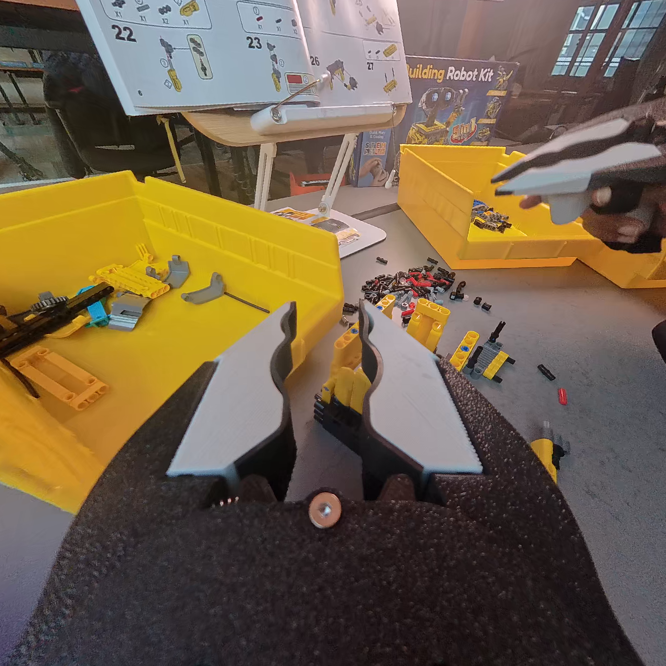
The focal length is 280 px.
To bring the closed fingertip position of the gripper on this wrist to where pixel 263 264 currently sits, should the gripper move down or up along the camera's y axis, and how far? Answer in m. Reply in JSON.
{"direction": "up", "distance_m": 0.054}

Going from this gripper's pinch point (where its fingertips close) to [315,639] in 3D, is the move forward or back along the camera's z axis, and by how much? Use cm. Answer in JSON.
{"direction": "back", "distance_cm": 11.4}

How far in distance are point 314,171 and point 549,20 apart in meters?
1.840

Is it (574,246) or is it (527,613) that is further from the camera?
(574,246)

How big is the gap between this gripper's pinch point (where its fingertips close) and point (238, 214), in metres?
0.169

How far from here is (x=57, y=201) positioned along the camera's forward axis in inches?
10.85

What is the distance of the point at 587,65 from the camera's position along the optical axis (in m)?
2.866

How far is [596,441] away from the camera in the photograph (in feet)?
0.698

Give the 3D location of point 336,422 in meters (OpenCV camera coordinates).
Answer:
(0.003, 0.061, 0.191)

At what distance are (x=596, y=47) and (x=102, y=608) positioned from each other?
17.807ft

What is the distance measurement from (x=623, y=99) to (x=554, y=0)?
259.0cm

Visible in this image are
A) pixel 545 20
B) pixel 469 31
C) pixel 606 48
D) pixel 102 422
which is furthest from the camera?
pixel 606 48

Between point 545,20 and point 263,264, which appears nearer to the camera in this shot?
point 263,264

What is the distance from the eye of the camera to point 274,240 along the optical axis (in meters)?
0.253

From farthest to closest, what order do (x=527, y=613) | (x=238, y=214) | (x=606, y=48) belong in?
1. (x=606, y=48)
2. (x=238, y=214)
3. (x=527, y=613)

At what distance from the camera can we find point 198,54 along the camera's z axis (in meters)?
0.214

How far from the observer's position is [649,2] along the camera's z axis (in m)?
3.662

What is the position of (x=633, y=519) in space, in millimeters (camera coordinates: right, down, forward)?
(189, 117, 176)

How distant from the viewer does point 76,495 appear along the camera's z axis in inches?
4.44

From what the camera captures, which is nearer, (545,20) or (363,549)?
(363,549)

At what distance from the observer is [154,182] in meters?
0.300

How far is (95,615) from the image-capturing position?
1.59 inches

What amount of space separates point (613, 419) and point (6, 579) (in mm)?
408

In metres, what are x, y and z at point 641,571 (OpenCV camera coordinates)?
(0.173, 0.133, 0.156)

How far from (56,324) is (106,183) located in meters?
0.160

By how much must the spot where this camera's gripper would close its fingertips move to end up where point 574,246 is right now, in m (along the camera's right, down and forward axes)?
(0.318, -0.100, 0.215)

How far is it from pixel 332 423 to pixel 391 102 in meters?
0.409
